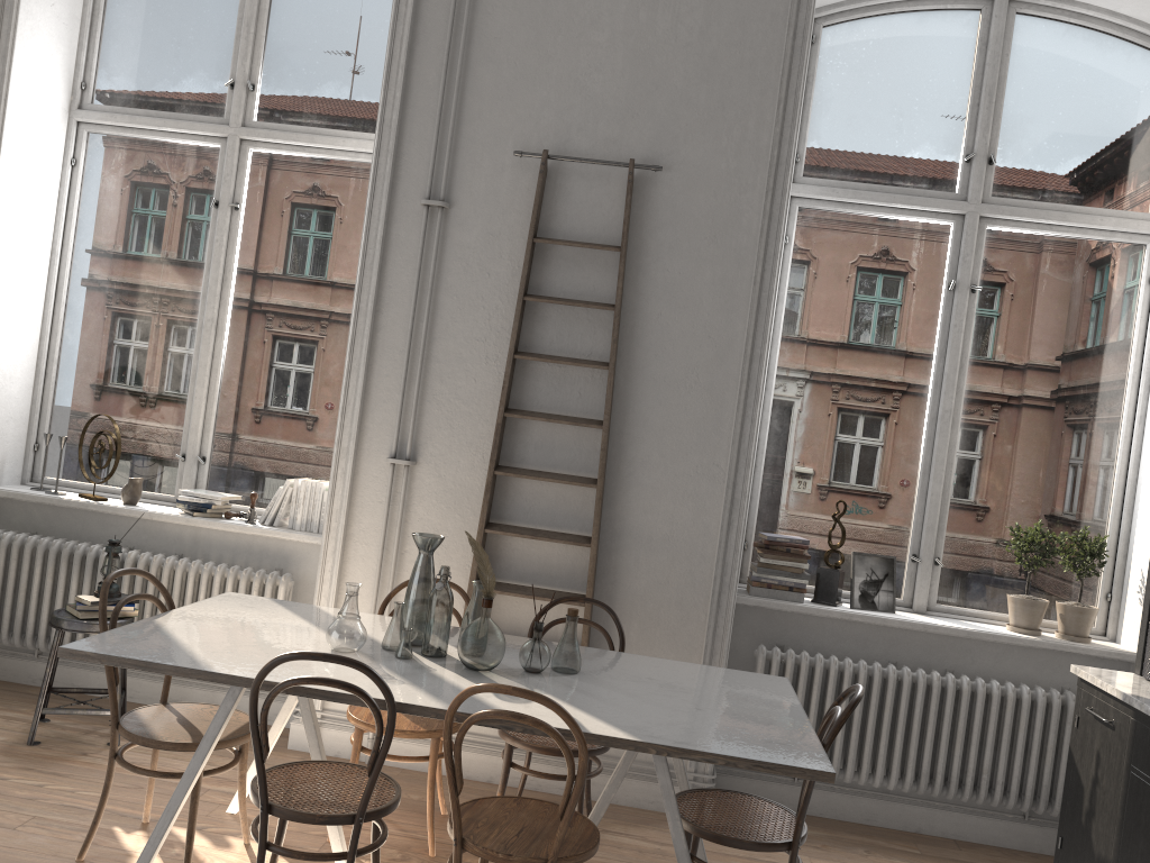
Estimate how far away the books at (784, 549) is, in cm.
464.4
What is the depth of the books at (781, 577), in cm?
464.6
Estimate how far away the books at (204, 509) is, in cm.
491.4
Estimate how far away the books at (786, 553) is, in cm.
464.3
